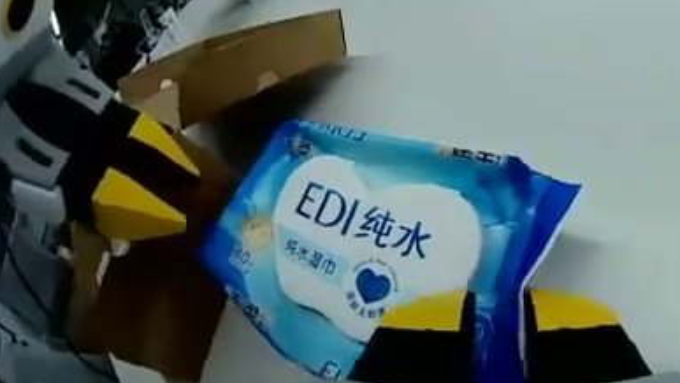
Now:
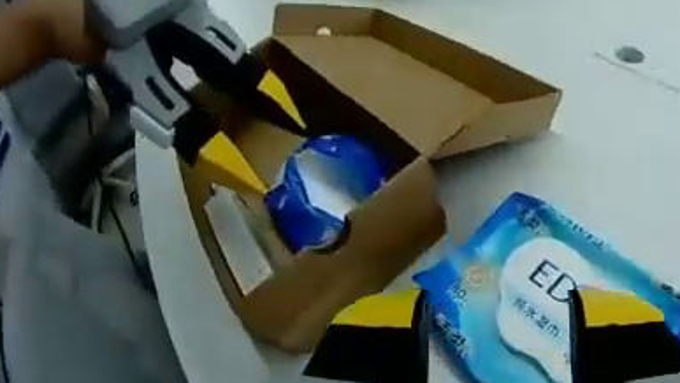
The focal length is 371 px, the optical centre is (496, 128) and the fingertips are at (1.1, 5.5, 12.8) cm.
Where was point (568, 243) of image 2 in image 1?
[338, 154]
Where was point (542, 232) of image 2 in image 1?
[311, 155]
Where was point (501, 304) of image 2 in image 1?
[277, 254]
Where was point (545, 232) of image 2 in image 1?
[315, 153]
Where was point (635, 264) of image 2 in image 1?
[413, 142]
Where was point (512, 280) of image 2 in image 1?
[282, 221]
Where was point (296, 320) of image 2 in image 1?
[147, 342]
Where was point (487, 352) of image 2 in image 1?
[283, 318]
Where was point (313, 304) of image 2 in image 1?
[153, 320]
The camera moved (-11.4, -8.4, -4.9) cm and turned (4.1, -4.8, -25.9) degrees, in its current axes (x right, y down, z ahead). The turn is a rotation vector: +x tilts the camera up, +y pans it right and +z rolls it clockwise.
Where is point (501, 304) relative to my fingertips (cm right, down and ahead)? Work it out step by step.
In image 1: (277, 254)
Lens distortion: too large to triangulate
Estimated depth: about 20.4 cm
Right of the camera: about 0.3 cm
Down from the camera: about 10.5 cm
Offset = (right, down, depth) - fingertips = (0.3, 10.5, 20.4) - (1.1, 5.5, 12.8) = (-0.8, 5.0, 7.6) cm
Between the fingers? no
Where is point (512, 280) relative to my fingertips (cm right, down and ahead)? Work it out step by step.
In image 1: (282, 221)
Lens distortion: too large to triangulate
Estimated depth: about 21.4 cm
Right of the camera: about 1.0 cm
Down from the camera: about 9.3 cm
Offset = (right, down, depth) - fingertips = (1.0, 9.3, 21.4) - (1.1, 5.5, 12.8) = (-0.1, 3.8, 8.6) cm
Between the fingers? no
